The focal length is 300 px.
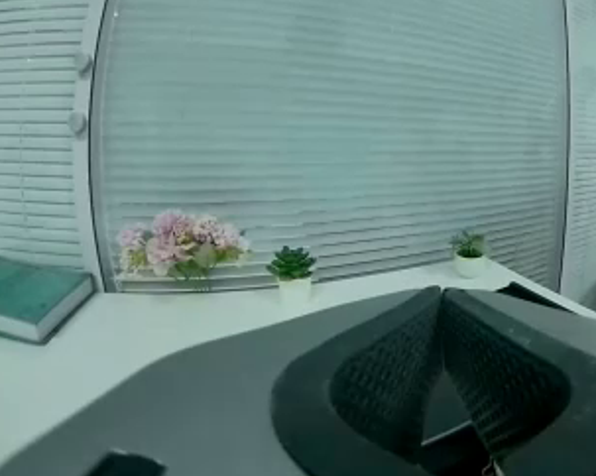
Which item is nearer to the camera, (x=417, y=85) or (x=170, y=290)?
(x=417, y=85)

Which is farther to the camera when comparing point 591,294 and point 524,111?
point 591,294

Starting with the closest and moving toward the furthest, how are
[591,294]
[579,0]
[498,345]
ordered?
[498,345], [579,0], [591,294]

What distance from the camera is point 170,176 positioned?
52.6 cm

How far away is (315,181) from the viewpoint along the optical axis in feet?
1.766

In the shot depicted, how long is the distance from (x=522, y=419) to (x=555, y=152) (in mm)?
804

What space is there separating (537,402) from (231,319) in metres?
0.466

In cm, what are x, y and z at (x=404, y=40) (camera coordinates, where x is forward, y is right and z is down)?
(46.1, 17.7, -37.6)

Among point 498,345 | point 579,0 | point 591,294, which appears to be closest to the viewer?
point 498,345

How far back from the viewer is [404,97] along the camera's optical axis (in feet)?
1.629

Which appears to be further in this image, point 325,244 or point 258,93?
point 325,244

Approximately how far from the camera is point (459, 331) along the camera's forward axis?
93 millimetres

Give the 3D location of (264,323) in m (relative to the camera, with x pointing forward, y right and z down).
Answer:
(0.475, -0.051, 0.124)

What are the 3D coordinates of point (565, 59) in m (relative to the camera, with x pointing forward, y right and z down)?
(0.464, 0.680, -0.455)

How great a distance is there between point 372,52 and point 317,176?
0.833 ft

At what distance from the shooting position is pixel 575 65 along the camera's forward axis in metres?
0.466

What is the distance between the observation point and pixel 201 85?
48.4 centimetres

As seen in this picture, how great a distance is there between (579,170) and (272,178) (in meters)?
0.813

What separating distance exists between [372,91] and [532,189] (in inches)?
18.81

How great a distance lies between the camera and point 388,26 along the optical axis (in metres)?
0.453

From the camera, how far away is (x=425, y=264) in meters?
0.596

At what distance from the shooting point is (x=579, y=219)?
0.606m

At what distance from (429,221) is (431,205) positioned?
34mm
